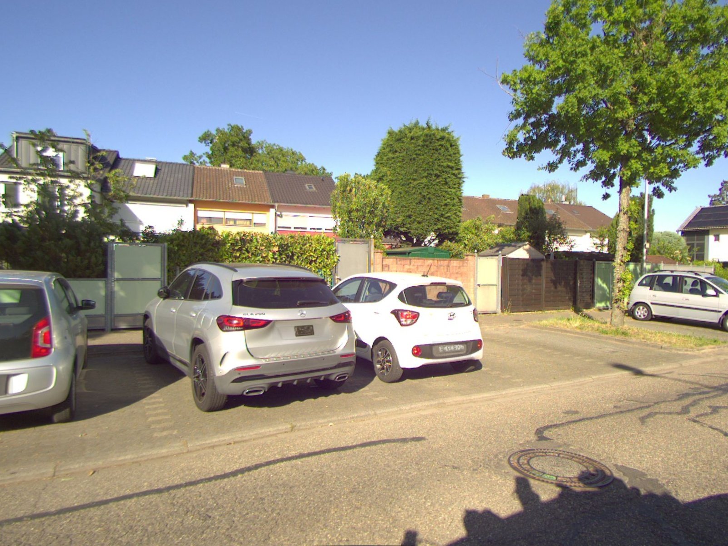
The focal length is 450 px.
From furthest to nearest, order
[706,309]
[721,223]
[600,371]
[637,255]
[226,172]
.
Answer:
[721,223]
[226,172]
[637,255]
[706,309]
[600,371]

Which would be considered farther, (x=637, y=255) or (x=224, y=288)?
(x=637, y=255)

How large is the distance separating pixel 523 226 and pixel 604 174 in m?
7.06

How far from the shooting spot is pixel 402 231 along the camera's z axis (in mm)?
22274

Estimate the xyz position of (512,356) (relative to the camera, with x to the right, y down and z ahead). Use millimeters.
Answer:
(2776, 1492, 8365)

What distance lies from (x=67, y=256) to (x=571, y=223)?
138ft

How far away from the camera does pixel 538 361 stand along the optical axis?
26.0 ft

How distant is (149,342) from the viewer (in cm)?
696

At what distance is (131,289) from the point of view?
9622mm

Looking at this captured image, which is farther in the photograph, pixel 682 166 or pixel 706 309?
pixel 706 309

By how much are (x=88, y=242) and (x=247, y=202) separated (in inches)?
813

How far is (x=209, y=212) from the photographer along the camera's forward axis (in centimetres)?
2873

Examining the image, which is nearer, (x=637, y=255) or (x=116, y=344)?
(x=116, y=344)

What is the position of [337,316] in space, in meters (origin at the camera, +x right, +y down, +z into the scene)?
(-0.31, 0.50, 5.36)

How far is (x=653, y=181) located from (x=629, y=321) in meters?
4.14

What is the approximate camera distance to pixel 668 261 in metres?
21.7

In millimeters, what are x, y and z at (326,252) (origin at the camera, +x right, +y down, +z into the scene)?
(-998, -520, 11842)

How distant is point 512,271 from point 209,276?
12.3m

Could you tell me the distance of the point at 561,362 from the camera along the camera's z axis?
7.80 metres

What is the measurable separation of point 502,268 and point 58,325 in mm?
13244

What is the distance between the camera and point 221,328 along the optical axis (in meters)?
4.58

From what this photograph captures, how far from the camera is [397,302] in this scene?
6245 millimetres

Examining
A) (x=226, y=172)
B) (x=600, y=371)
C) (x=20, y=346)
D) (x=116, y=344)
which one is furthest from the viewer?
(x=226, y=172)
